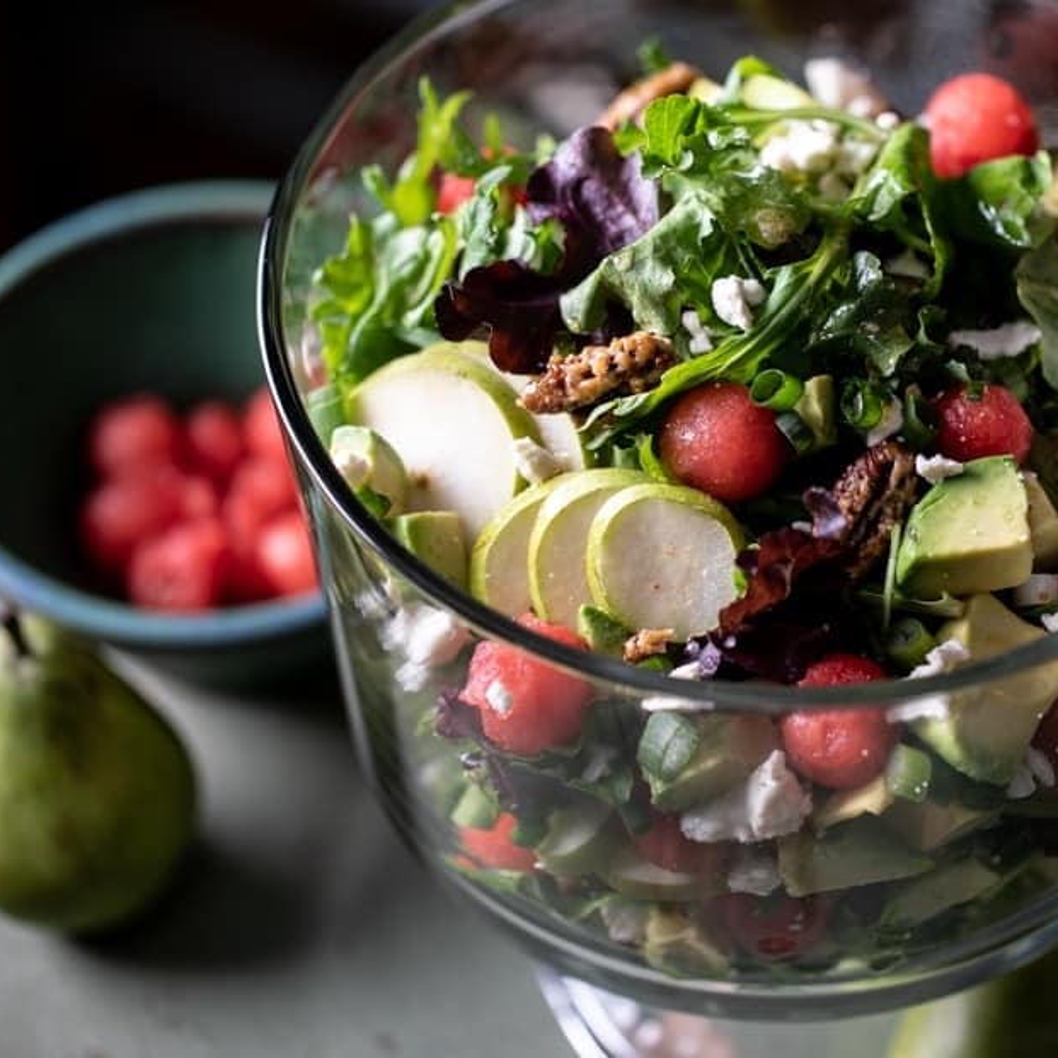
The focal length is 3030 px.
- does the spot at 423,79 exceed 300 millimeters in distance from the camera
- yes
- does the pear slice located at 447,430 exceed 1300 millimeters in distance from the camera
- no
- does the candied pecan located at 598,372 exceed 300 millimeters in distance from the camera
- yes
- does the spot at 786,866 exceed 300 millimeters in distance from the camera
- yes
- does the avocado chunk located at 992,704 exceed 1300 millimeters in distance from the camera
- no
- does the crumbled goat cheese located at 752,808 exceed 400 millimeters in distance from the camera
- yes
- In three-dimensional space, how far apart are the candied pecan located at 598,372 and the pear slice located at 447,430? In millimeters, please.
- roughly 39 millimeters
